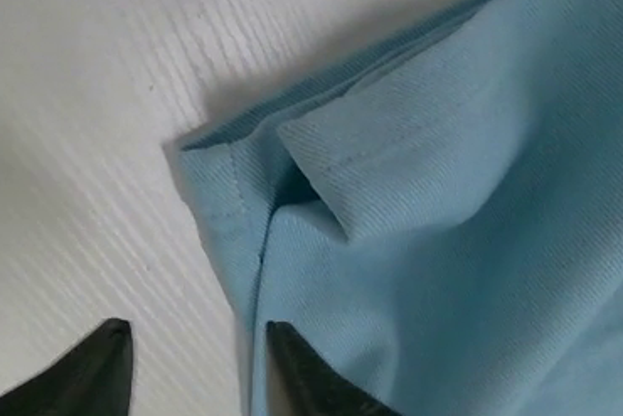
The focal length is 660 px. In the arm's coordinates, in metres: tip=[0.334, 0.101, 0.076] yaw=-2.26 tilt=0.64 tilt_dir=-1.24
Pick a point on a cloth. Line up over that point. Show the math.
Cloth: pixel (497, 209)
Where the gripper would land: (131, 247)
Offset right in the image ≈ 0.128 m
Offset up in the image ≈ 0.002 m
Image right, in the arm's axes = (cos(yaw), sin(yaw)) = (cos(-2.26), sin(-2.26)) = (-0.636, -0.772)
Image up, in the arm's axes = (-sin(yaw), cos(yaw)) = (0.772, -0.636)
Move = offset right × image right + offset up × image up = 0.128 × (-0.636, -0.772) + 0.002 × (0.772, -0.636) = (-0.080, -0.100) m
Goal = tip + move = (0.334, 0.101) + (-0.080, -0.100) = (0.254, 0.001) m
Distance to move = √((-0.080)² + (-0.100)²) = 0.128 m
Lined up before the move (within 0.02 m)? 0.128 ≥ 0.02, so no
